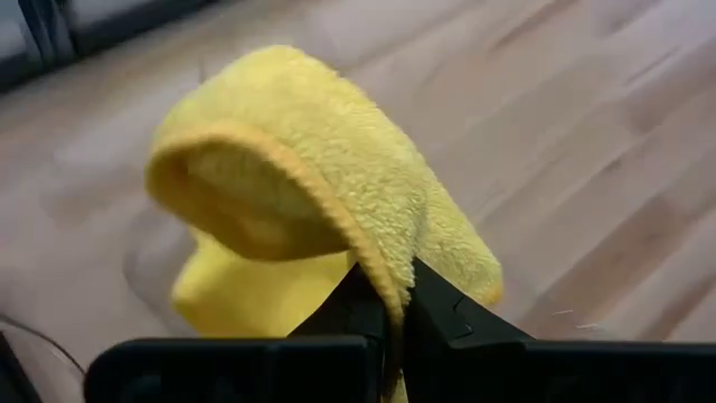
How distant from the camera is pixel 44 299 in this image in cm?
21.1

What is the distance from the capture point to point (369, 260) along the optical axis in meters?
0.080

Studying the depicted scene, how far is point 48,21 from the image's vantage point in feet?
0.729

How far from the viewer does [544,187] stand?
28.1 cm

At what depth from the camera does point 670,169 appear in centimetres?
30.4

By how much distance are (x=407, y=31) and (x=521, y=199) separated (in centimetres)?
15.8

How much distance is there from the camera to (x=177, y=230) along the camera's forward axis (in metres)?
0.230

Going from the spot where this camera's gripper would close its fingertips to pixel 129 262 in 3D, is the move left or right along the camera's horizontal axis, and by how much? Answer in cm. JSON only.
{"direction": "left", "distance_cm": 15.3}

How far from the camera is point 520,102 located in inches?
11.44

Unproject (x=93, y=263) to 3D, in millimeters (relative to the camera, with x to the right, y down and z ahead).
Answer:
(-163, 36, 218)

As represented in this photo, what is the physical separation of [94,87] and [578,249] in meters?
0.363

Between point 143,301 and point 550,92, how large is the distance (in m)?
0.337

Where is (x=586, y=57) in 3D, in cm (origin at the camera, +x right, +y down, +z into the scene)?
(19.5, -12.7, 31.0)

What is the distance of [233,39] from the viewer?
10.18 inches

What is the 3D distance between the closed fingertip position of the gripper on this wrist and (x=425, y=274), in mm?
26

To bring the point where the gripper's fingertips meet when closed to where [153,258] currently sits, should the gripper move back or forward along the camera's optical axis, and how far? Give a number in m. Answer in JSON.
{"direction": "forward", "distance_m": 0.115}

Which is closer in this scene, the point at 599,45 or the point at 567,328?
the point at 567,328

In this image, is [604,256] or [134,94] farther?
[604,256]

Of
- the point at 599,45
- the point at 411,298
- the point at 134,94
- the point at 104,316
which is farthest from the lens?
the point at 599,45

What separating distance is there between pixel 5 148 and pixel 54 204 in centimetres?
4.7

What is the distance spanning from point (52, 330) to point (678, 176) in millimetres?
470

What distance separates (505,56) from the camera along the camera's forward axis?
11.64 inches

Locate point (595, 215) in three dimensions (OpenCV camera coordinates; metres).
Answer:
(0.186, 0.008, 0.284)

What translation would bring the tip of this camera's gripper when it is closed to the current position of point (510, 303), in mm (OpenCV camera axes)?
(97, 52, 149)

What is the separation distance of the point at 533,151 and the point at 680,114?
0.155 m

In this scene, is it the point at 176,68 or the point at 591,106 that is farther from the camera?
the point at 591,106

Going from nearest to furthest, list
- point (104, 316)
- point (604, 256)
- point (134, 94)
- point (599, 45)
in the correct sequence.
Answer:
point (104, 316), point (134, 94), point (604, 256), point (599, 45)
